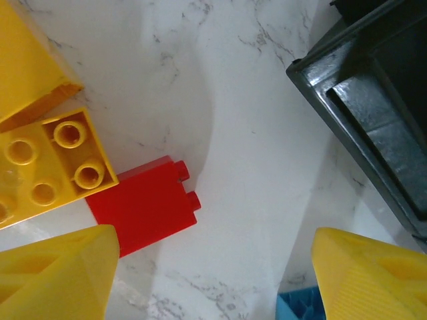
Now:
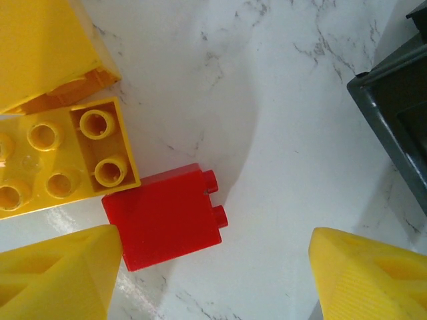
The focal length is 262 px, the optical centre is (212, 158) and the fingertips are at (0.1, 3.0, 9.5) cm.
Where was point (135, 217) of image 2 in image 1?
[118, 211]
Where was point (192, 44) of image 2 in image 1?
[146, 47]
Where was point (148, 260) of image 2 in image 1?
[133, 246]
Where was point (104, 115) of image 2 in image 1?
[76, 125]
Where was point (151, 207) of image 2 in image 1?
[131, 201]
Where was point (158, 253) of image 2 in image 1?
[141, 239]
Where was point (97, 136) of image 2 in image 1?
[72, 145]
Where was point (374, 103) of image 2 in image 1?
[310, 84]
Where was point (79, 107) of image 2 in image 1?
[50, 120]
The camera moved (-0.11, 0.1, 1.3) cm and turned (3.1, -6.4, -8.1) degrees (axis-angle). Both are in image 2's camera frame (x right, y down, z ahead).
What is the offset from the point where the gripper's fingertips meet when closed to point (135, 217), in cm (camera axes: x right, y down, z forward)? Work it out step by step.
Match in image 1: (118, 211)
Lens distortion: small
Without the rotation = (118, 211) rotated by (-3.1, 6.4, 8.1) degrees = (142, 212)
Disparity in x = 142 - 135 = 7 px, too small to triangulate
Depth ≈ 9.7 cm
Right of the camera = (x - centre x) * depth / focal length = (135 - 212) * 9.7 / 262 = -2.9 cm
Down from the camera = (y - centre y) * depth / focal length = (217 - 158) * 9.7 / 262 = 2.2 cm
From the fingertips = (right, down, depth) - fingertips = (-2.9, 2.2, 9.7) - (0.1, 3.0, 9.5) = (-3.0, -0.8, 0.2) cm
Between the fingers? maybe
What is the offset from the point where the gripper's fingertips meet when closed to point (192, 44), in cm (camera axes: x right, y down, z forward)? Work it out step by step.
Match in image 1: (146, 47)
Lens distortion: small
Without the rotation = (146, 47) rotated by (-3.1, 6.4, 8.1) degrees = (192, 59)
Disparity in y = 59 - 44 = 15 px
Pixels from centre = 59 - 158 = -99 px
Depth = (focal length * move down - pixels from centre * move ahead) / disparity = (262 * 0.1 - (-99) * 1.3) / 15 = (26.2 - (-128.7)) / 15 = 154.9 / 15 = 10.3 cm
Right of the camera = (x - centre x) * depth / focal length = (192 - 212) * 10.3 / 262 = -0.8 cm
Down from the camera = (y - centre y) * depth / focal length = (44 - 158) * 10.3 / 262 = -4.5 cm
From the fingertips = (right, down, depth) - fingertips = (-0.8, -4.5, 10.3) - (0.1, 3.0, 9.5) = (-0.9, -7.5, 0.8) cm
Between the fingers? no
